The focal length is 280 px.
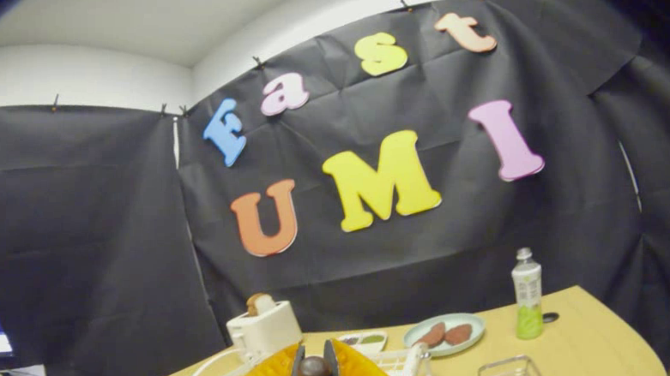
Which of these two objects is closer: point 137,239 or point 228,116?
point 137,239

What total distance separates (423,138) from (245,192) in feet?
2.35

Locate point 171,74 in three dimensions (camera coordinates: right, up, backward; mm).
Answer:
(-1088, 972, -1515)

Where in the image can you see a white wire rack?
(406, 367)

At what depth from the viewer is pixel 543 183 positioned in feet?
2.20

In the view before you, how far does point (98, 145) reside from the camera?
83.3 cm

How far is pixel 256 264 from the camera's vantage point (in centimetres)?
101.1

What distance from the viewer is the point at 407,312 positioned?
760 millimetres

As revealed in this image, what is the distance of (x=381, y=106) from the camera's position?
0.92 metres

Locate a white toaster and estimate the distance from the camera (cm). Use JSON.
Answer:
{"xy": [264, 326], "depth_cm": 59.4}

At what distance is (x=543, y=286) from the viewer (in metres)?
0.61

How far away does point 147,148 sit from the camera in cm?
106.6

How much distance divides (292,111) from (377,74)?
0.37m

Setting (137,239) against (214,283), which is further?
(214,283)

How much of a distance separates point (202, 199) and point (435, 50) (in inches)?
47.37

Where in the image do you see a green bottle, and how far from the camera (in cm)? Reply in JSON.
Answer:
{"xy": [526, 295], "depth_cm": 40.1}

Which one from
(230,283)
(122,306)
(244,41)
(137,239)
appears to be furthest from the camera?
(244,41)

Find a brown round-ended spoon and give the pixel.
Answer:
(314, 369)

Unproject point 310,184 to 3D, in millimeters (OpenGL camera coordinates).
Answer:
(-87, 15, -977)

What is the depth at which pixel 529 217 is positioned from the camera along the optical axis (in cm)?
67.3

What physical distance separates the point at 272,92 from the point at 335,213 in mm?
657
